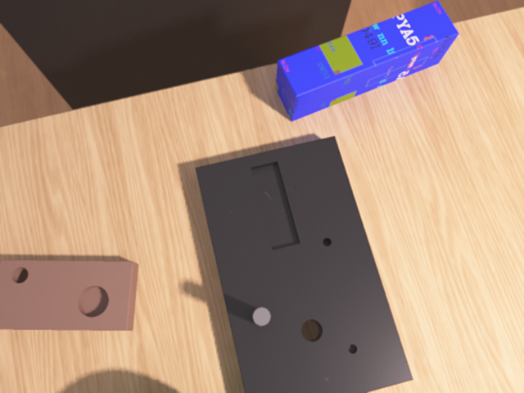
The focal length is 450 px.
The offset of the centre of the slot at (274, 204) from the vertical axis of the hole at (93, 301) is 15.2 centimeters.
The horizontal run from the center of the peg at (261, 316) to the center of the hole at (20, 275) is 18.1 centimeters.
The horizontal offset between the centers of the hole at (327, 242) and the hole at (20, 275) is 23.0 centimeters.
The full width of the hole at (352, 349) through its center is 0.6 centimeters.
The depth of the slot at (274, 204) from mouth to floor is 0.6 centimeters.
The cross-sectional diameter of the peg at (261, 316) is 1.1 centimeters.
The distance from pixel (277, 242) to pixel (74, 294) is 15.5 centimeters.
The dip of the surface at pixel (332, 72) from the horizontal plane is 0°.
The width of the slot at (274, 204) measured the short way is 2.2 centimeters.
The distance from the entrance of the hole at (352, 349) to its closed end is 0.6 centimeters.
